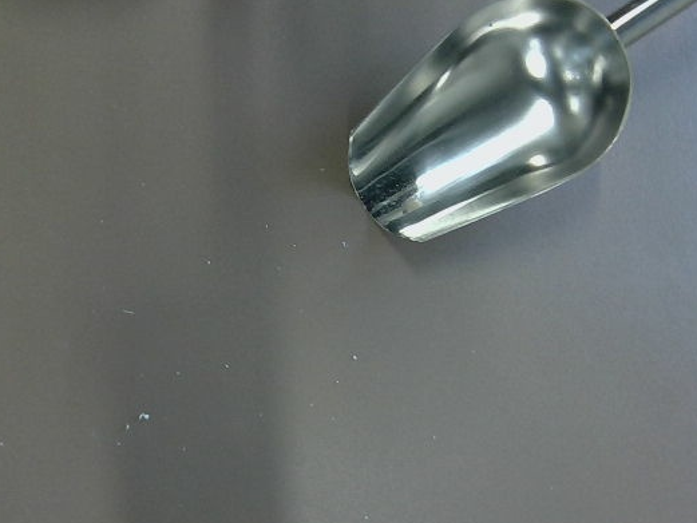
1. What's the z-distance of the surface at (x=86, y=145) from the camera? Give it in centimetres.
~34.5 centimetres
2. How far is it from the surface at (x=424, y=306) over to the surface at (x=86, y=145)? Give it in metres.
~0.209 metres
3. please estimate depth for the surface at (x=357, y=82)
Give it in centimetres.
~34.8 centimetres
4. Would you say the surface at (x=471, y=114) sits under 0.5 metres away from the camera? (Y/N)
Y
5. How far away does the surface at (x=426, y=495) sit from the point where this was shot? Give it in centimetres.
~34.1 centimetres
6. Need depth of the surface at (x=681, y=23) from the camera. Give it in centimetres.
~34.9 centimetres
